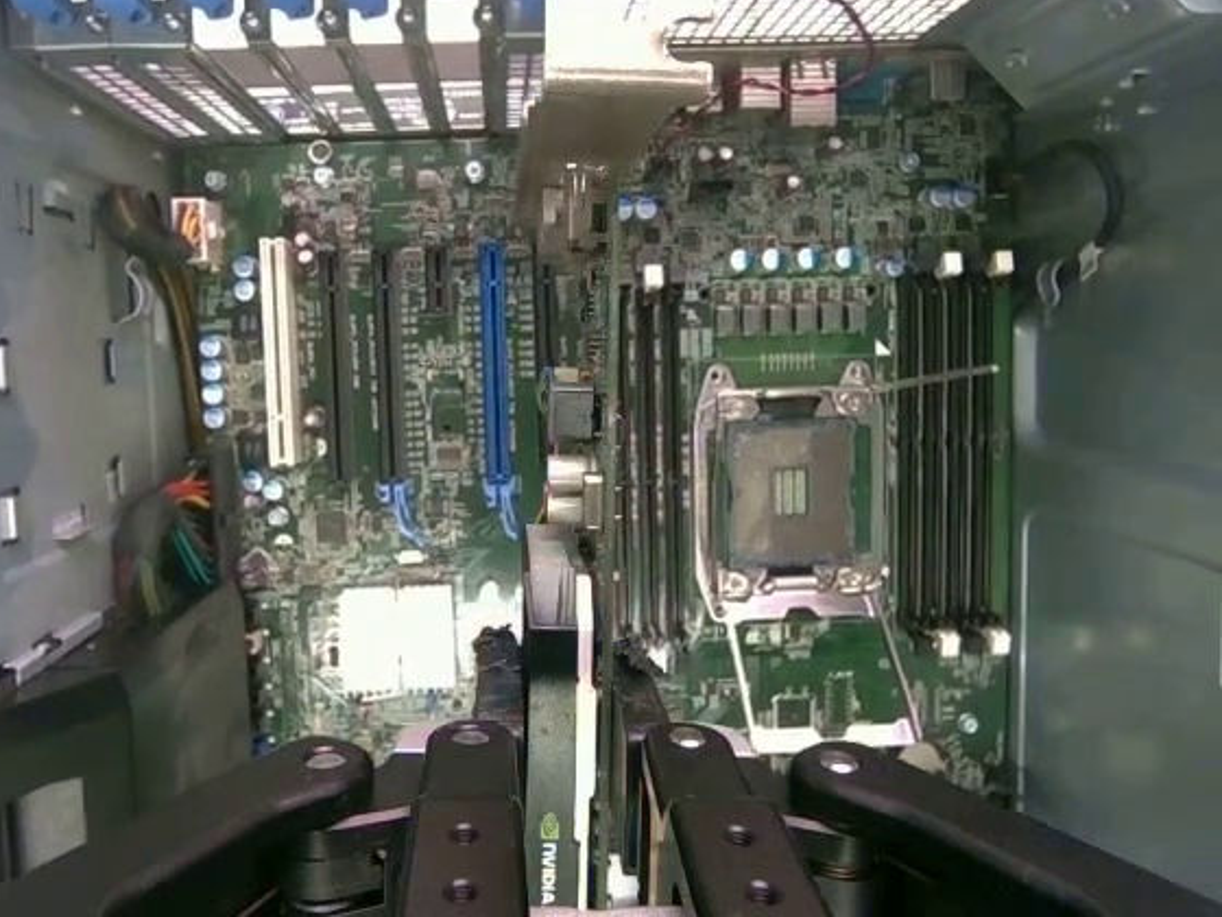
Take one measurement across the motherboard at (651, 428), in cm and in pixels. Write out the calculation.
True span: about 31.6 cm
Endpoints: (207, 426), (1007, 431)
Span in the image = sqrt((1007 - 207)^2 + (431 - 426)^2) = 800 px
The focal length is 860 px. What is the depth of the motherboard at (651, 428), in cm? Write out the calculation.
Depth = focal length * true span / span in the image = 860 * 31.6 / 800 = 34.0 cm
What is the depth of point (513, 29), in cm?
22.5
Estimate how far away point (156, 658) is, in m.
0.246
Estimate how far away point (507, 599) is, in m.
0.342
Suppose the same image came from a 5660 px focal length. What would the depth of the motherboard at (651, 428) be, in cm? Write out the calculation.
Depth = focal length * true span / span in the image = 5660 * 31.6 / 800 = 223.6 cm
